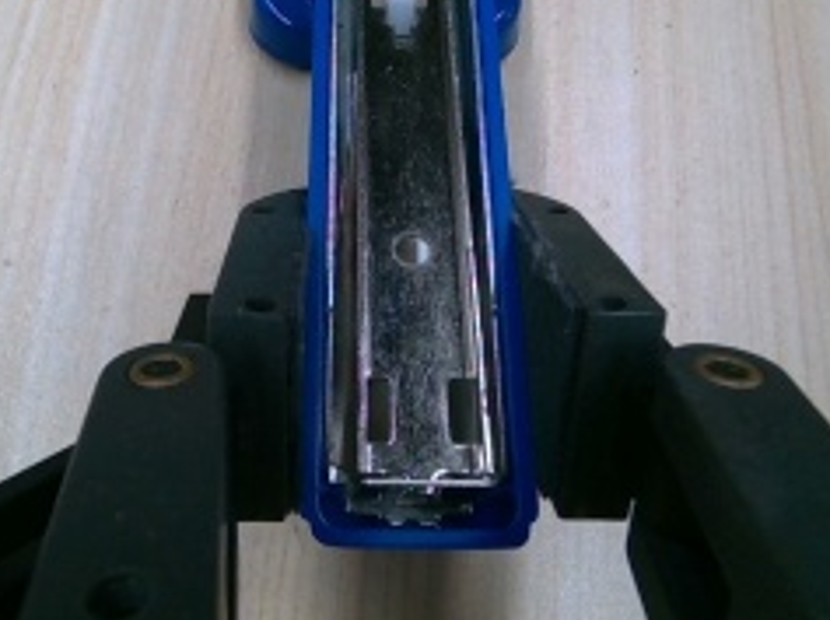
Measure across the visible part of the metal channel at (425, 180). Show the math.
Actual size ≈ 1.9 cm
Endpoints: (334, 180), (485, 180)
Size in pixels = 485 − 334 = 151 px
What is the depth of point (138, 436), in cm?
6.3
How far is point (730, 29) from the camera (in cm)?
14.7
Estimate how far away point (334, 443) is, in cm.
8.4
